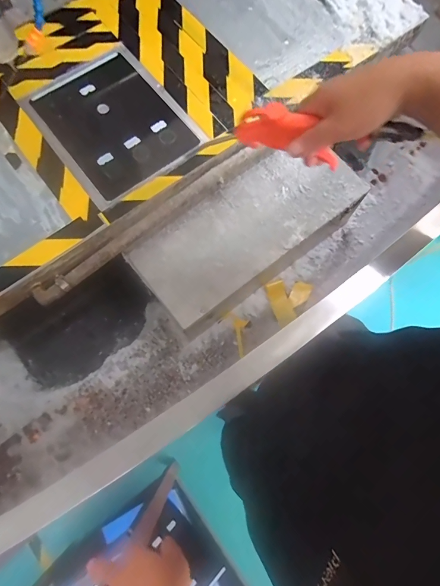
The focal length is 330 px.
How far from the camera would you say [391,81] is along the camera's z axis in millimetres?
307

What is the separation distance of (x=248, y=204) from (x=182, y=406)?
1.388 feet

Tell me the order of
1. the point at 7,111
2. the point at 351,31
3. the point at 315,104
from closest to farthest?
the point at 315,104 < the point at 7,111 < the point at 351,31

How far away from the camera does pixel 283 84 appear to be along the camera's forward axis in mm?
656

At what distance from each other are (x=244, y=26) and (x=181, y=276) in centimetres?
55.2

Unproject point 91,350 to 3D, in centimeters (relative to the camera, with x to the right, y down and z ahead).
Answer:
(-27.9, 12.5, 72.5)

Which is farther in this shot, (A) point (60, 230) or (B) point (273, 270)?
(B) point (273, 270)

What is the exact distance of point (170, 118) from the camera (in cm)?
63.6

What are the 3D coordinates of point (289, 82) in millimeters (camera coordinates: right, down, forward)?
(137, -414, 658)

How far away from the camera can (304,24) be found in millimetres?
703

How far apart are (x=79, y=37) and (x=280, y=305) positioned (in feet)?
2.294

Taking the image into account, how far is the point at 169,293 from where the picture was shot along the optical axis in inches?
23.79

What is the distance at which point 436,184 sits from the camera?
81.2 centimetres

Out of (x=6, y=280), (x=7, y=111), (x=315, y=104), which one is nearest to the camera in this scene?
(x=315, y=104)

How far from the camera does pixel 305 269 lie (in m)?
0.758

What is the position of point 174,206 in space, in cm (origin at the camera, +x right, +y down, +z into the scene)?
(-8.2, -15.6, 60.3)

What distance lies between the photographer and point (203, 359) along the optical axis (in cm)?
70.6

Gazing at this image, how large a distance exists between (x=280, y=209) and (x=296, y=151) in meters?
0.290

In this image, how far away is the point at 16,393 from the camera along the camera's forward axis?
0.691m

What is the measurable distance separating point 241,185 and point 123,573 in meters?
0.627

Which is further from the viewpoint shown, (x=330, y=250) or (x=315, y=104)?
(x=330, y=250)

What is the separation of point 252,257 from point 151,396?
346mm

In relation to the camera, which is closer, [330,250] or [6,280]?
[6,280]
